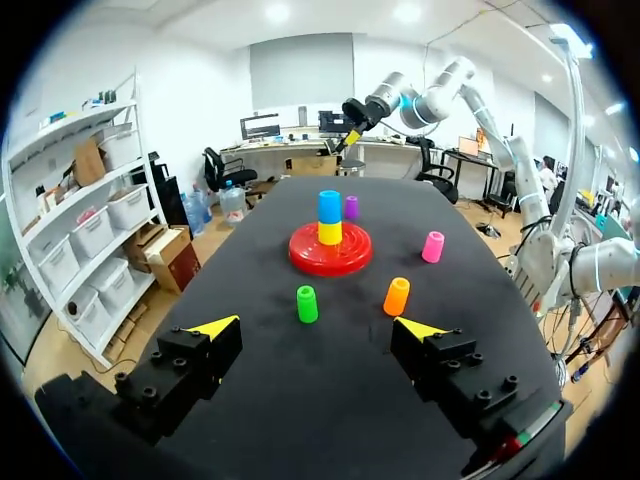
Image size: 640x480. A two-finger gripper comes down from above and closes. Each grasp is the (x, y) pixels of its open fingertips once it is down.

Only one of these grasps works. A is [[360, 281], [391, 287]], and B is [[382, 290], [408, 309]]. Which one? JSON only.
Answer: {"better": "B", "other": "finger_hits_object"}

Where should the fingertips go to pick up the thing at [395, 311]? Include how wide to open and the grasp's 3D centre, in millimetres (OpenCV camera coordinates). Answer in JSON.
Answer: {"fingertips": [[380, 295], [412, 303]], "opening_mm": 50, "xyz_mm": [104, 81, 293]}

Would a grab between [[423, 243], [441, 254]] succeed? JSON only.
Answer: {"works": true}

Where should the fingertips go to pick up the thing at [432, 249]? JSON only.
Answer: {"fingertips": [[420, 245], [445, 252]]}

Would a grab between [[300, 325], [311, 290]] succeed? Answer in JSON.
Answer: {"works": true}

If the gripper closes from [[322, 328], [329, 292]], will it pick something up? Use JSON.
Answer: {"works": false, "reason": "misses"}

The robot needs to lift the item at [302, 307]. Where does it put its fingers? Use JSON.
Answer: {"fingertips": [[291, 309], [324, 305]]}

